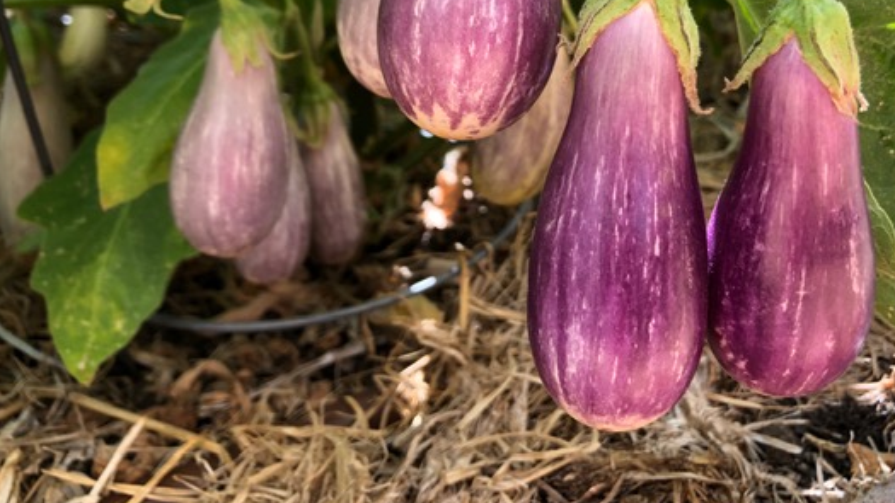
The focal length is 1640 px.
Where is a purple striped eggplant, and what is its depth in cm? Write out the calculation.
Pixel: (621, 237)
Endpoints: (611, 428), (638, 5)
Span in pixels = sqrt((638 - 611)**2 + (428 - 5)**2) = 424 px
Actual span ~ 12.5 cm
Distance = focal length * actual span / span in pixels = 1640 * 12.5 / 424 = 48.3 cm
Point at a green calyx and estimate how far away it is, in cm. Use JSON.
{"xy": [665, 5], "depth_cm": 47.6}
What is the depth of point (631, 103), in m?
0.48
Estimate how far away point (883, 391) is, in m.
0.75
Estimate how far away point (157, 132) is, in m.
0.72
